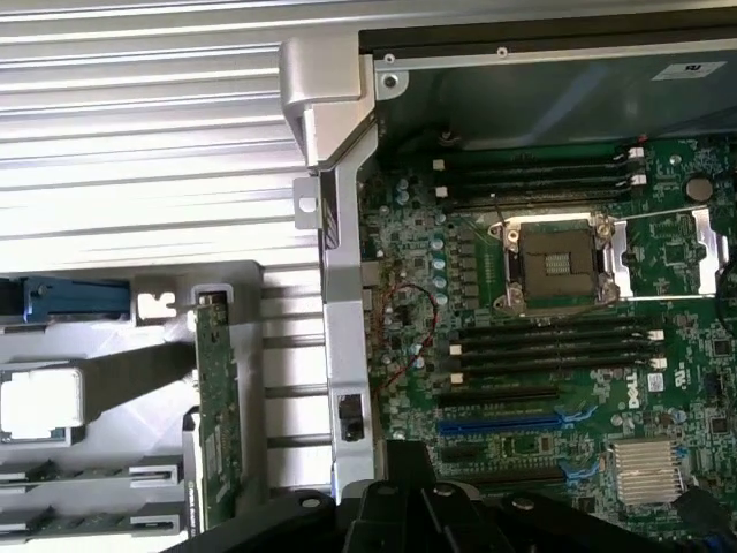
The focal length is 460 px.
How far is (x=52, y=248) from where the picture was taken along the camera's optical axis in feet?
1.212

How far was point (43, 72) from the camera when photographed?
376 mm

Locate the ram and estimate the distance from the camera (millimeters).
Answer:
(81, 472), 347 millimeters

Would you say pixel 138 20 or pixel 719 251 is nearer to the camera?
pixel 719 251

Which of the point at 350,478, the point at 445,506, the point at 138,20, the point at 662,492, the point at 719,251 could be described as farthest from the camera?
the point at 138,20

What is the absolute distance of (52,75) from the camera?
376mm

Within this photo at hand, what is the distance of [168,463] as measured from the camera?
1.093 feet

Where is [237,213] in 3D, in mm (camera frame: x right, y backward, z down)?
(-106, -372, -56)

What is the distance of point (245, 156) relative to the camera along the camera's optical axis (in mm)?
374

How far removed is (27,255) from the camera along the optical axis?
1.212 feet

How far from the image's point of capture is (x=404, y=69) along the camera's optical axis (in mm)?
200

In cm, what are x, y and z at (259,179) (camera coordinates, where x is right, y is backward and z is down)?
(-8.9, -37.3, -8.5)

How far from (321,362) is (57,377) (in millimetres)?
188

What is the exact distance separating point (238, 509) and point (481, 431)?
0.183 m

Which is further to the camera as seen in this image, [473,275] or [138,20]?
[138,20]

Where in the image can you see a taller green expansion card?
[215, 403]

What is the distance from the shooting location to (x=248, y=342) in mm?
362

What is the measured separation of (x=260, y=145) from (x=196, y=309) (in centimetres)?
16.2

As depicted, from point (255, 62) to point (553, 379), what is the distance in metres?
0.349
